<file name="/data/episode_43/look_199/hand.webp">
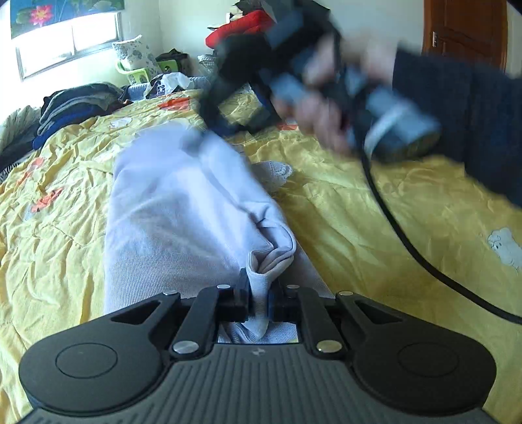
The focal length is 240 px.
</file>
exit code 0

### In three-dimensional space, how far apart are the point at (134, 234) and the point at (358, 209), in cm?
19.8 centimetres.

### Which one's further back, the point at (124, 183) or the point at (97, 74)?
The point at (97, 74).

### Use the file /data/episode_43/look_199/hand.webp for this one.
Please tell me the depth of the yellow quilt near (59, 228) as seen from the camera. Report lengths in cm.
22.5 centimetres.

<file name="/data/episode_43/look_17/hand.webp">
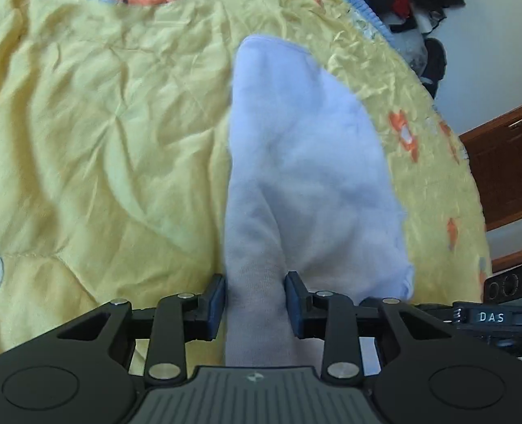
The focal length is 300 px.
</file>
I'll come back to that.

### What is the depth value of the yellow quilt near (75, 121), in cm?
13.1 centimetres.

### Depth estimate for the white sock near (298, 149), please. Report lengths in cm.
21.1 centimetres.

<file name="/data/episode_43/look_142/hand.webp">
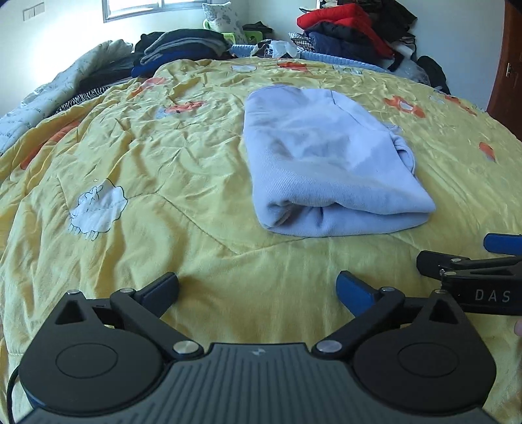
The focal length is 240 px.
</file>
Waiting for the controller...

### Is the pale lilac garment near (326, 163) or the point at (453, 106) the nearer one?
The pale lilac garment near (326, 163).

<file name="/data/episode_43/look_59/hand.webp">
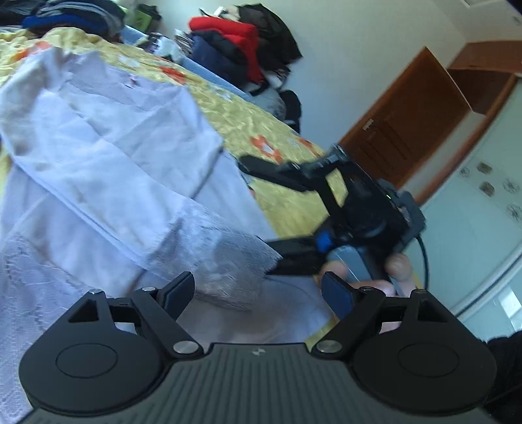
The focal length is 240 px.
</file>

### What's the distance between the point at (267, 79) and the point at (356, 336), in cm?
200.9 centimetres.

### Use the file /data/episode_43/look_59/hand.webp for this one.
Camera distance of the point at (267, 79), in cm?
171.9 centimetres.

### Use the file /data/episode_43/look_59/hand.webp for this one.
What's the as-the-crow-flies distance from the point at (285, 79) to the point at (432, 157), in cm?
185.0 centimetres.

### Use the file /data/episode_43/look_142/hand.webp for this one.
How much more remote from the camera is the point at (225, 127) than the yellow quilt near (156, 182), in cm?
7.8 centimetres.

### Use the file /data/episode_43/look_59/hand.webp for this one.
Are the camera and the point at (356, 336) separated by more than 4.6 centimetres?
Yep.

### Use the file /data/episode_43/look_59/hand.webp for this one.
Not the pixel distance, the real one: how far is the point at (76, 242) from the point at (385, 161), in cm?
276.3 centimetres.

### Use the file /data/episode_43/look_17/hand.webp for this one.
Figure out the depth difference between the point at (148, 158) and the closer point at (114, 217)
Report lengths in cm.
2.1 centimetres.

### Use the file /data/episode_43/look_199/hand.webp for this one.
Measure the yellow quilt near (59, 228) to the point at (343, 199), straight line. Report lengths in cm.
32.9 centimetres.

